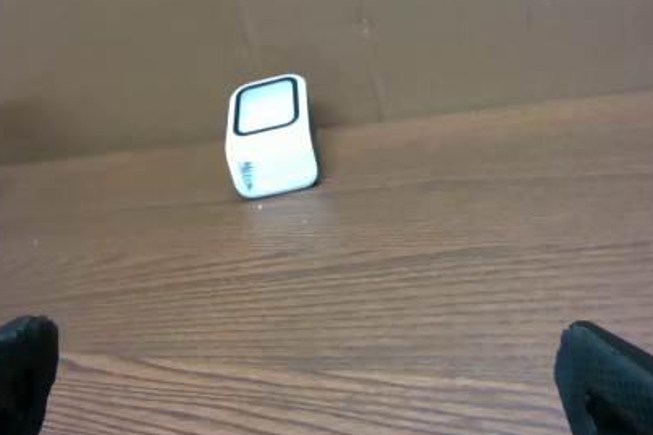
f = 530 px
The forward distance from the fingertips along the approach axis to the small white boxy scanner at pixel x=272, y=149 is 41.1 centimeters.
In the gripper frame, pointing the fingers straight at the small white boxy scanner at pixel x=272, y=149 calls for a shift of 4.0 centimeters to the left and 14.5 centimeters down.
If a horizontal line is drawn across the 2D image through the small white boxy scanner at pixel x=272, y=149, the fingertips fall below it.
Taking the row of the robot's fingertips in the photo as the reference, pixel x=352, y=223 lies above it.
